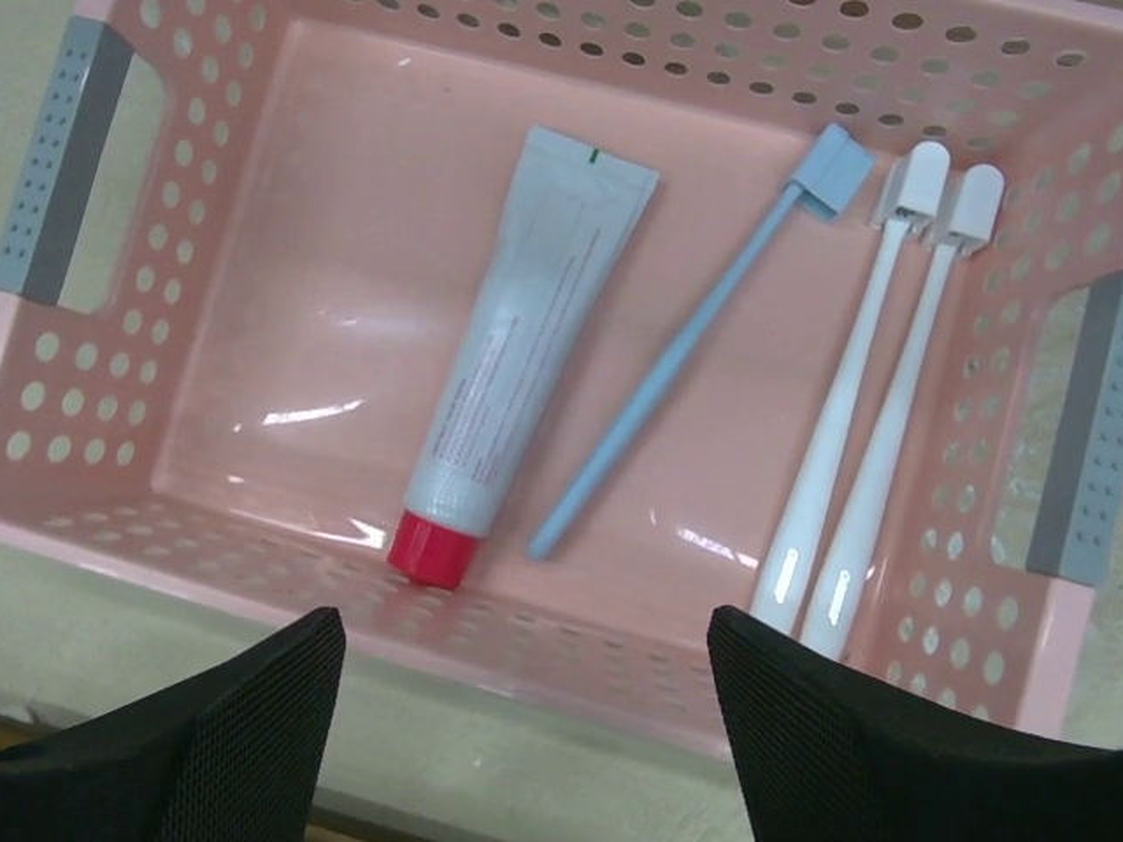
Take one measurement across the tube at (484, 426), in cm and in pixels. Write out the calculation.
True size ≈ 16.2 cm
Opposite edges: (422, 583), (595, 150)
Size in the image = √((595 − 422)² + (583 − 150)²) = 466 px
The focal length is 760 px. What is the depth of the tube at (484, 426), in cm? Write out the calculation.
Distance from the camera = focal length × true size ÷ size in the image = 760 × 16.2 ÷ 466 = 26.4 cm
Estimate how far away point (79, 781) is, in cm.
6.0
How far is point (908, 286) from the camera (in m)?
0.271
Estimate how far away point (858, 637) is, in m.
0.265
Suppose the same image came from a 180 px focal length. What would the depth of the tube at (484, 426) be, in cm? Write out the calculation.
Distance from the camera = focal length × true size ÷ size in the image = 180 × 16.2 ÷ 466 = 6.3 cm
